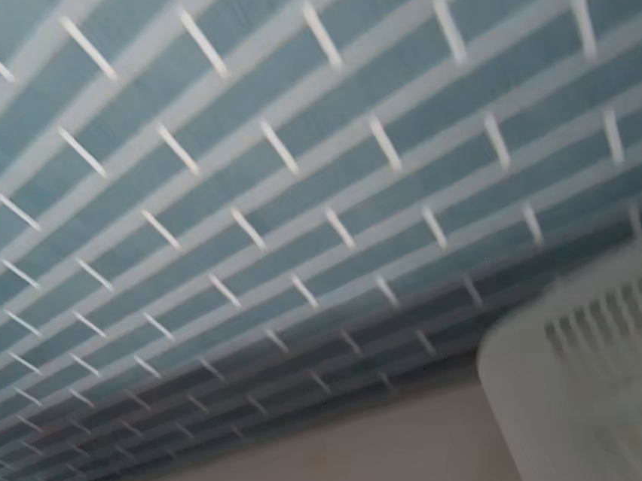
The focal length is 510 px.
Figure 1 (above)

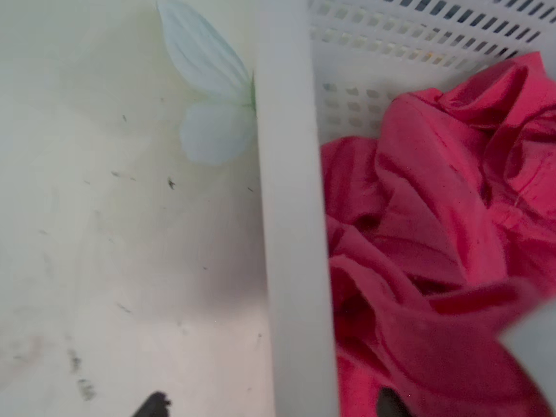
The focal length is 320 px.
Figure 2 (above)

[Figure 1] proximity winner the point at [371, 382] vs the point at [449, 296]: the point at [449, 296]
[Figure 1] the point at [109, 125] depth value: 37.1 cm
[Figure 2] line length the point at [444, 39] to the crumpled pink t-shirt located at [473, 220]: 10.7 cm
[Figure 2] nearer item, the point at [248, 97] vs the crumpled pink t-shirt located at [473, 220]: the crumpled pink t-shirt located at [473, 220]
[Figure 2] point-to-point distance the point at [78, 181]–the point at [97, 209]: 1.4 cm
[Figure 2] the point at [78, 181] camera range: 14.4 cm
